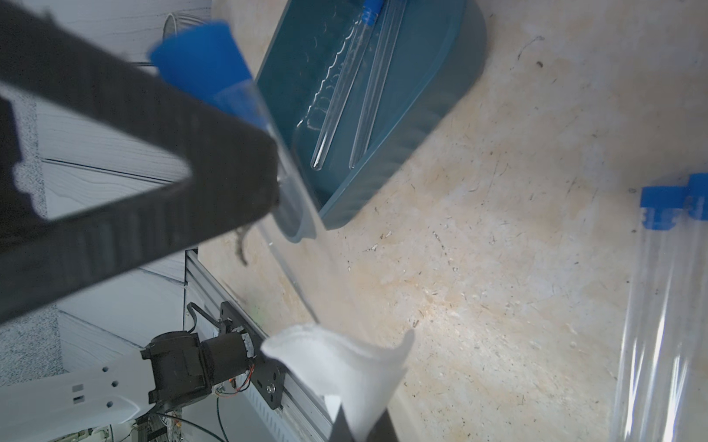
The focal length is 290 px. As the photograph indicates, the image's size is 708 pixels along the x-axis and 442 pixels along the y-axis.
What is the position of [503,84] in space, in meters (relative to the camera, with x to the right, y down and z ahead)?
(0.102, -0.086, 0.198)

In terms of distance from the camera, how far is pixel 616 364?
0.158m

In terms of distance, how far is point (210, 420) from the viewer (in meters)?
0.590

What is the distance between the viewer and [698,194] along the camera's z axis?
0.129 meters

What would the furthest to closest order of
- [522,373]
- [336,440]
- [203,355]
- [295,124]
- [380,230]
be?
[203,355], [295,124], [380,230], [522,373], [336,440]

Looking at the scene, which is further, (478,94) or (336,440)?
(478,94)

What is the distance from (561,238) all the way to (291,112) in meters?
0.270

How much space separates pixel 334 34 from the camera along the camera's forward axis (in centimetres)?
27.4

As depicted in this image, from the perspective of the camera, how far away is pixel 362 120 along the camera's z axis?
0.911ft

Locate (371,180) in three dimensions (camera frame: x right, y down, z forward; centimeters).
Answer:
(1.5, -3.0, 23.5)

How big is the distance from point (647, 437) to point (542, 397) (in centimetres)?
5.0

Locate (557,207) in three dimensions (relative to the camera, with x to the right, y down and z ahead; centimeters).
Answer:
(12.7, -0.8, 17.7)

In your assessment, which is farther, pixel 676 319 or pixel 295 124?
pixel 295 124

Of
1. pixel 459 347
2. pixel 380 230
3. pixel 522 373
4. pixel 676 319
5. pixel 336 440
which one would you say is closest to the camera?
pixel 336 440

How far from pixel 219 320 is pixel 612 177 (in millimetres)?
546

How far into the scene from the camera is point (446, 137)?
0.747 ft

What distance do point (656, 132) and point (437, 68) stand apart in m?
0.117

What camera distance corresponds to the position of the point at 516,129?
19.3 centimetres

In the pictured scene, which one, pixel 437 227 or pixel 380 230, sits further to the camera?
pixel 380 230

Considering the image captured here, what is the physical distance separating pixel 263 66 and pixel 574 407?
34.3 centimetres

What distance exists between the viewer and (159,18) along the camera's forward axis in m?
0.500

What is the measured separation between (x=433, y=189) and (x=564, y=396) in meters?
0.156

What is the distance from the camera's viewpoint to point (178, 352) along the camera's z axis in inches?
14.78
